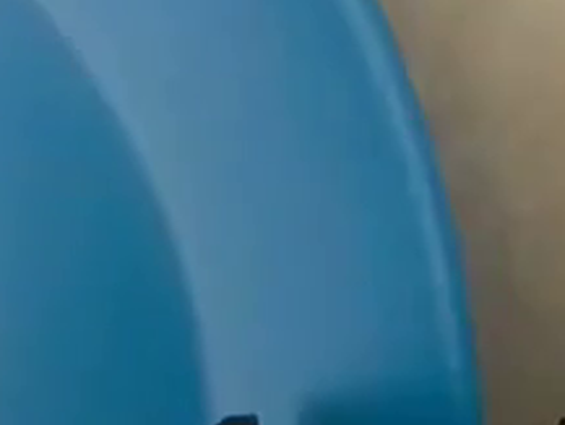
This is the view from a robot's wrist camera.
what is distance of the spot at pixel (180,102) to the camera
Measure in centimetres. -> around 11.2 cm
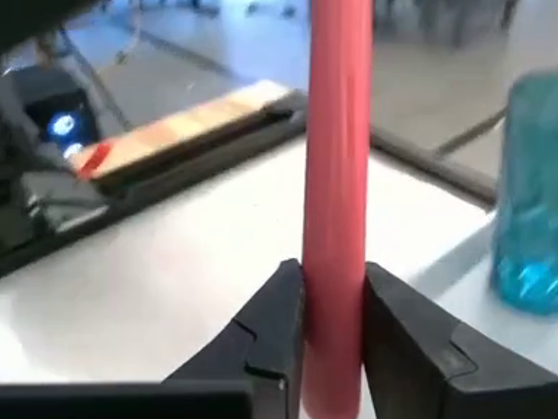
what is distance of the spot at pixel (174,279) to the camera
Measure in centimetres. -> around 39.8 cm
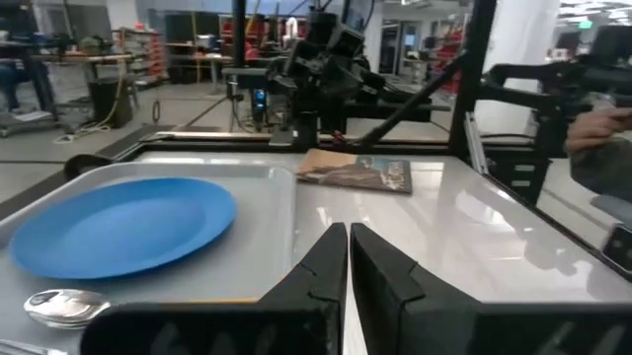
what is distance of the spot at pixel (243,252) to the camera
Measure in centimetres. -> around 32.6 cm
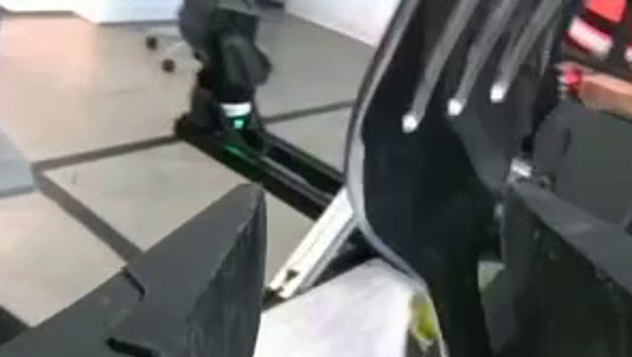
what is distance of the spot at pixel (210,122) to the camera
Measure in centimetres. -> around 73.4 cm
